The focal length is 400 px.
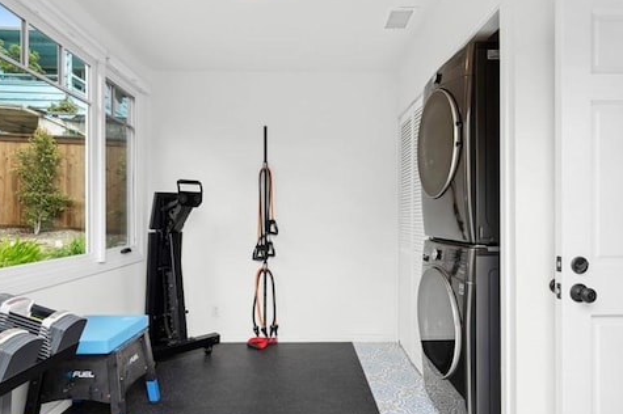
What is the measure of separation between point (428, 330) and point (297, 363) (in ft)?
4.08

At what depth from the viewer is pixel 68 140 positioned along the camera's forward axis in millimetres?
2694

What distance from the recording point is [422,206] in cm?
260

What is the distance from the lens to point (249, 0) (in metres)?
2.55

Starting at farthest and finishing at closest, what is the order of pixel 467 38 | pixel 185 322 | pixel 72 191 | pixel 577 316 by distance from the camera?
pixel 185 322 > pixel 72 191 > pixel 467 38 > pixel 577 316

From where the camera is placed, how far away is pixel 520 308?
160 centimetres

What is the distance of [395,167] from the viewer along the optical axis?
380cm

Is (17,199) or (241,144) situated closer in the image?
(17,199)

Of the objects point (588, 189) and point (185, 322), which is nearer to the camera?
point (588, 189)

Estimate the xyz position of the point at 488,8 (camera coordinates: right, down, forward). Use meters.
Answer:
(0.82, -0.92, 1.84)

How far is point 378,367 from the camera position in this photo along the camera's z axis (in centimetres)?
309

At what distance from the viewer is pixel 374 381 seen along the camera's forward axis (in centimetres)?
282

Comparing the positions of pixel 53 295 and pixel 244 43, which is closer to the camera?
pixel 53 295

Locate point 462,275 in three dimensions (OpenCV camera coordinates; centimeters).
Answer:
(76, 35, 196)

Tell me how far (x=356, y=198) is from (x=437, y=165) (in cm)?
161

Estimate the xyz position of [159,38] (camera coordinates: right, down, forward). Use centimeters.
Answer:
(-118, -131, 315)

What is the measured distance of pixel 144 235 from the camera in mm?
3729

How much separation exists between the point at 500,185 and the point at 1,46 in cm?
255

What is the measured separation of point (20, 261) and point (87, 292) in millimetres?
574

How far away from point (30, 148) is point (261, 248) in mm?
1901

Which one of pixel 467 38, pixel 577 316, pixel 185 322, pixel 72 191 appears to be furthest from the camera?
pixel 185 322

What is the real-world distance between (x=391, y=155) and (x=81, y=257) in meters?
2.71

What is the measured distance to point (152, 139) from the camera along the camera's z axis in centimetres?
380
